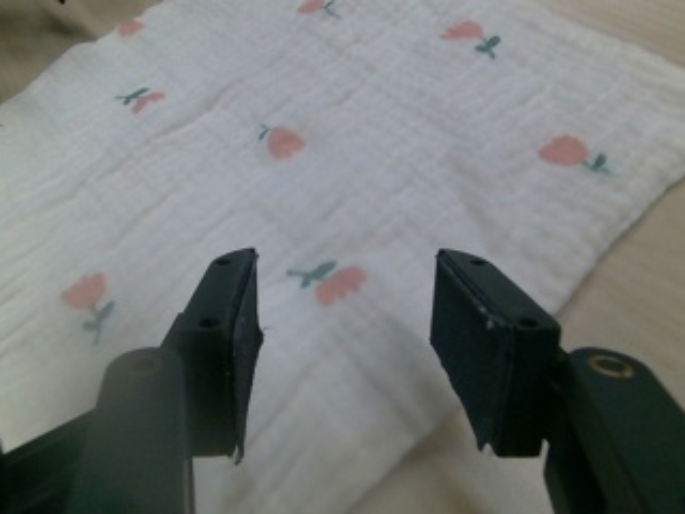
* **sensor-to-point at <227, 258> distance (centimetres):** 10
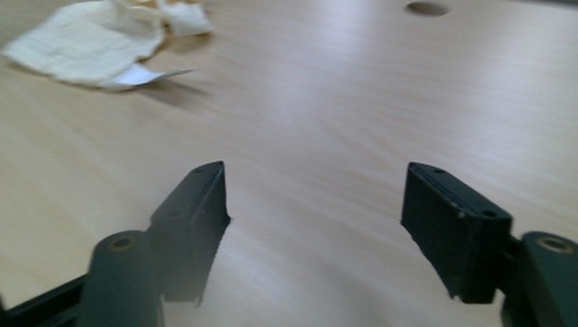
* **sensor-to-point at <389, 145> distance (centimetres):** 20
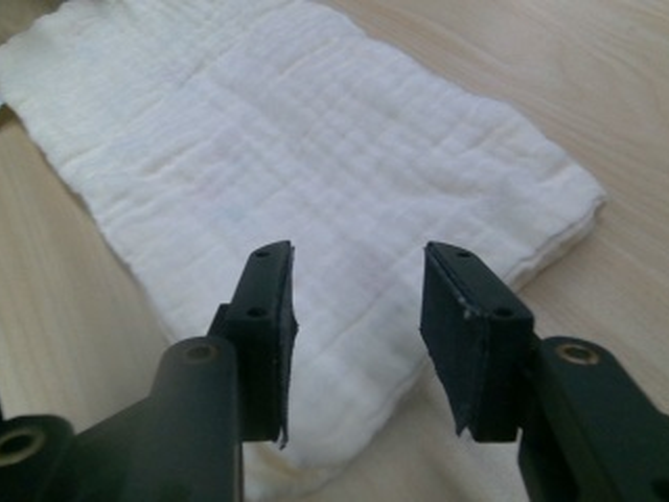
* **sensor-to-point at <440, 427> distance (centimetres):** 13
